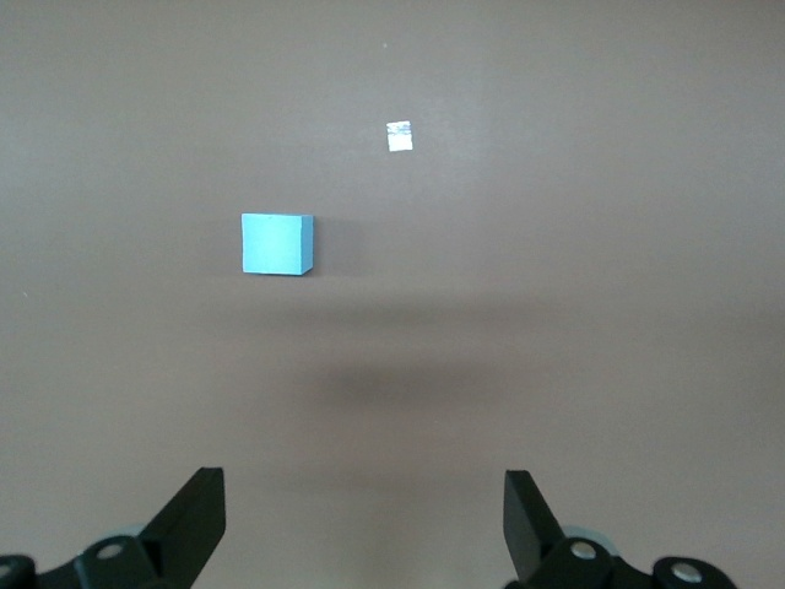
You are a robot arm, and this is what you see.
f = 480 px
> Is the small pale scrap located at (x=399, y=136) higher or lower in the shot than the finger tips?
higher
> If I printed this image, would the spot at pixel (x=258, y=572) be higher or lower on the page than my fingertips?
lower
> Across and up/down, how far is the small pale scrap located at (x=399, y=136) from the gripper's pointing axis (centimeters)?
right: 1.3 and up: 20.7
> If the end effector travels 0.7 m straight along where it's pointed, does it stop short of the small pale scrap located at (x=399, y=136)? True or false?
false
